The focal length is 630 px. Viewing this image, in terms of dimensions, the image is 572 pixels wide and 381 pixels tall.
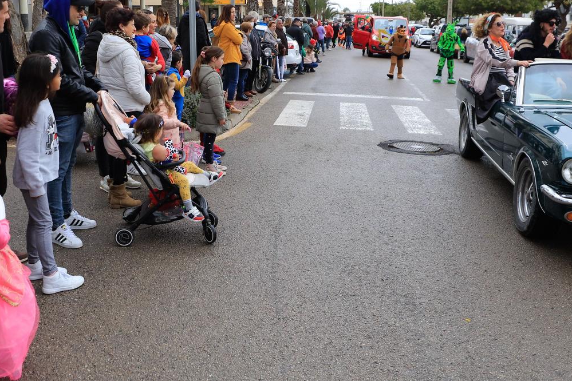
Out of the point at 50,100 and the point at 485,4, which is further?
the point at 485,4

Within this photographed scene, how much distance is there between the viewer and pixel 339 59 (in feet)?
90.8

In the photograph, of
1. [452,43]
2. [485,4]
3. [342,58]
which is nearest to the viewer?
[452,43]

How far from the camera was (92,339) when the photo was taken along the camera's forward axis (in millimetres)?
3623

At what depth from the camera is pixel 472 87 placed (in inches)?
300

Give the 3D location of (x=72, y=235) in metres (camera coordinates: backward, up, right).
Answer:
(-4.97, -0.35, -1.70)

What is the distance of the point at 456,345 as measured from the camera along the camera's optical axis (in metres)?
3.76

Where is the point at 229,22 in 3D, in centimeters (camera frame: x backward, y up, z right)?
(-1042, 286, -97)

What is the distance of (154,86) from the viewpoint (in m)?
5.81

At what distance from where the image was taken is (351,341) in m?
3.76

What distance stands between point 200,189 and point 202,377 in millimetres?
3489

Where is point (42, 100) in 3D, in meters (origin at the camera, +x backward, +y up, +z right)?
(-3.86, 0.57, -1.55)

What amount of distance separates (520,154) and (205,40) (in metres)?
6.83

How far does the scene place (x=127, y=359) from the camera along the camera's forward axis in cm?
344

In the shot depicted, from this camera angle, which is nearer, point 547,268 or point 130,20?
point 547,268

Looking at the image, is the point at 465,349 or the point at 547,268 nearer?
the point at 465,349

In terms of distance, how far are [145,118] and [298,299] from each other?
1.98 m

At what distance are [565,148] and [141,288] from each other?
3195 millimetres

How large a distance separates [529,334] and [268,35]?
12.7m

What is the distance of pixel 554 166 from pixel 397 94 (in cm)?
1057

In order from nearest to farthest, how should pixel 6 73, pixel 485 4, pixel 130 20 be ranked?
1. pixel 6 73
2. pixel 130 20
3. pixel 485 4

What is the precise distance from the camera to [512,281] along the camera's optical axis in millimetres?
4659

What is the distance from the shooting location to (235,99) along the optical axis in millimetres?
12852
